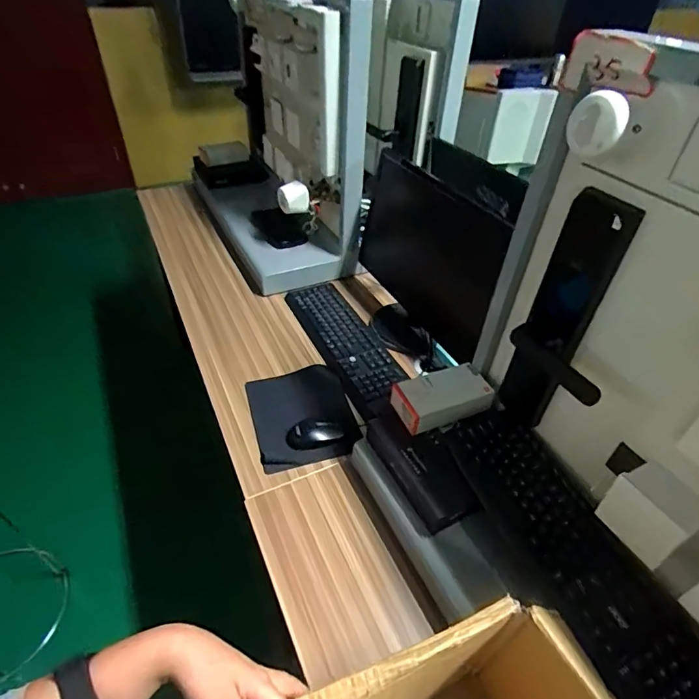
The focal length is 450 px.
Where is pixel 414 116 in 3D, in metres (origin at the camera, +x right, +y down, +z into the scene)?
(0.179, -0.645, 1.257)

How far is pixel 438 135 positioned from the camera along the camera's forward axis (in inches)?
48.85

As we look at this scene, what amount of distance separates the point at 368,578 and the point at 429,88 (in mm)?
1177

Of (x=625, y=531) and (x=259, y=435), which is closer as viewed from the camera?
(x=625, y=531)

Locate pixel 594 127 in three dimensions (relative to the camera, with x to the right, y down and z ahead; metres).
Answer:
(0.250, -0.226, 0.463)

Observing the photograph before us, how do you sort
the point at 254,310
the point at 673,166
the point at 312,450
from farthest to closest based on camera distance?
the point at 254,310
the point at 312,450
the point at 673,166

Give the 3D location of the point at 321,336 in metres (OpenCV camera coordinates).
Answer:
(-0.069, -0.032, 1.102)

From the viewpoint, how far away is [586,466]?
689 mm

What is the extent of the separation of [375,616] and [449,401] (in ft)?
1.218

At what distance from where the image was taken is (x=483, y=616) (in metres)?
0.451

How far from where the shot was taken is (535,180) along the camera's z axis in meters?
0.595

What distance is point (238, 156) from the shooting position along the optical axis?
1.662 metres

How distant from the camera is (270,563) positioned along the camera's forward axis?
78.4 cm

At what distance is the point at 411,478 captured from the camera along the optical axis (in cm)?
71.5

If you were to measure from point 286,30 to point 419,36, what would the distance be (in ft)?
1.323

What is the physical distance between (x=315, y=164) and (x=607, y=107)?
3.115 ft

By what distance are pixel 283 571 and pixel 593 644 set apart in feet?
1.547

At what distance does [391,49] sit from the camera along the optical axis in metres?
1.320

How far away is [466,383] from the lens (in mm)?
787

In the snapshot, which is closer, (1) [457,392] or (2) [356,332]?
(1) [457,392]

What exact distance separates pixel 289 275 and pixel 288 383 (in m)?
0.394

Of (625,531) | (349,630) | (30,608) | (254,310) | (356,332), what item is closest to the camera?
(625,531)

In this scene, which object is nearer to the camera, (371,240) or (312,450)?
(312,450)
